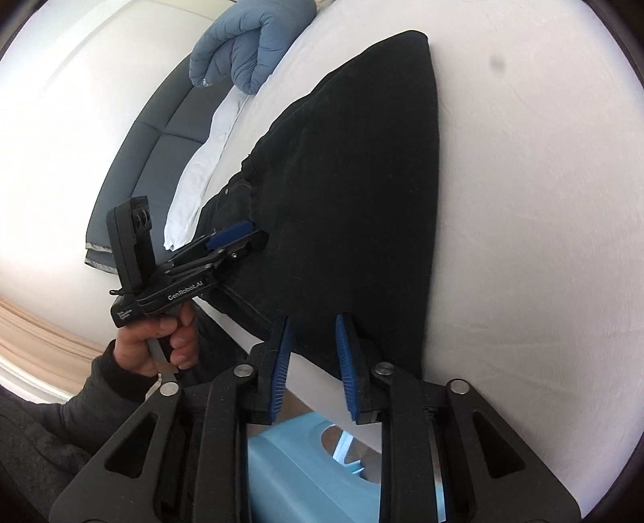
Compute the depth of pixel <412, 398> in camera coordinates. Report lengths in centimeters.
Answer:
6.6 cm
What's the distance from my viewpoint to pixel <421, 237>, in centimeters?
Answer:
12.4 cm
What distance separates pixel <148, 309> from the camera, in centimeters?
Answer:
22.0 cm
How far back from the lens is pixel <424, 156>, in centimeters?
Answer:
12.5 cm
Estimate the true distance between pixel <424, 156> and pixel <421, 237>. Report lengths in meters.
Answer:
0.051 m
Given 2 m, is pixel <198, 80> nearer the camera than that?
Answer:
yes
